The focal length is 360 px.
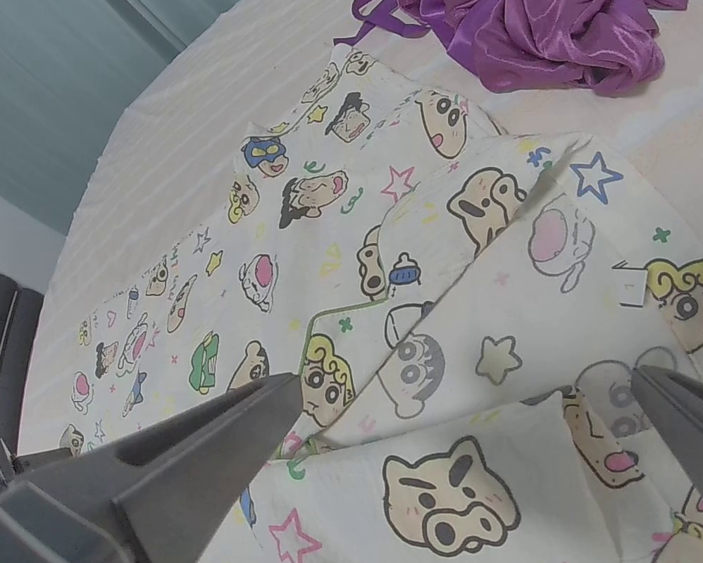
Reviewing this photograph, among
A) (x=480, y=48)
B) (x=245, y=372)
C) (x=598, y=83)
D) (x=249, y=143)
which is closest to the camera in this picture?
(x=598, y=83)

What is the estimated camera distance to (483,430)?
0.369 feet

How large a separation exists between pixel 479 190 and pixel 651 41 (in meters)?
0.128

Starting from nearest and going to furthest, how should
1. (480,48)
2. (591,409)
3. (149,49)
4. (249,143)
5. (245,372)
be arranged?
(591,409) → (480,48) → (245,372) → (249,143) → (149,49)

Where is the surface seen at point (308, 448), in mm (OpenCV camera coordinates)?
(-25, 89, 198)

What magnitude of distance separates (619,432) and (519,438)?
1.94 inches

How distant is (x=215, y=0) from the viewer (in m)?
1.174

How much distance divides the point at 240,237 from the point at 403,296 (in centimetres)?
17.6

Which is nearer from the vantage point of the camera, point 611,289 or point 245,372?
point 611,289

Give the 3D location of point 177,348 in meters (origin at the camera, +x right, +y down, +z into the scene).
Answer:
(-0.149, 0.060, 0.316)

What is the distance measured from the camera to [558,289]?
14.5 cm

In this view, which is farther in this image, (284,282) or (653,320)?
(284,282)

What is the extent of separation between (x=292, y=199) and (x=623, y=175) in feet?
0.743

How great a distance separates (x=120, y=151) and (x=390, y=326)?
1.030m

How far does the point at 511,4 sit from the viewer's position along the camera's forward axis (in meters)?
0.172

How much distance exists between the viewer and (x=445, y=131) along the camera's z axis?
205 millimetres

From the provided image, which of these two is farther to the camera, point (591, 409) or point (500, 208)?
point (500, 208)

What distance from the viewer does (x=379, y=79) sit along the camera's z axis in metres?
0.277

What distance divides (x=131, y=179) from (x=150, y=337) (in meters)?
0.461

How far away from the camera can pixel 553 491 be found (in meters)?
0.092

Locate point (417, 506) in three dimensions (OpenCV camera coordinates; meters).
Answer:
(0.019, 0.081, 0.123)

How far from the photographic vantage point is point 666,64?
0.131 m

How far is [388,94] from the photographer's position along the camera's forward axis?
26.1cm
